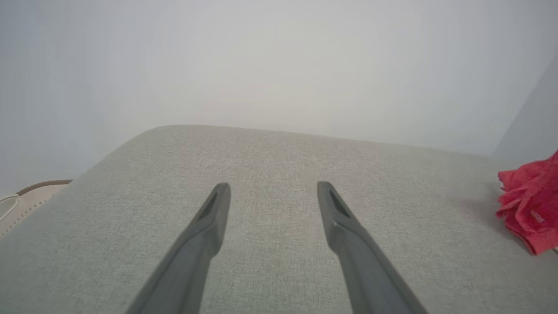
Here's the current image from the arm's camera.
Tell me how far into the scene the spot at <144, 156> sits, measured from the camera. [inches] Its depth is about 13.8 in.
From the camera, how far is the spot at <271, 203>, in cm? Looks like 25.6 cm.
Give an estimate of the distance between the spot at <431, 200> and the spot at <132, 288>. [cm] Roughly 32.3 cm.
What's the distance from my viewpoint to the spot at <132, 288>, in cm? About 18.3 cm.
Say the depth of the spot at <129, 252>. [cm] Maybe 20.9 cm.
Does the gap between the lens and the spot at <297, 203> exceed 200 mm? Yep.
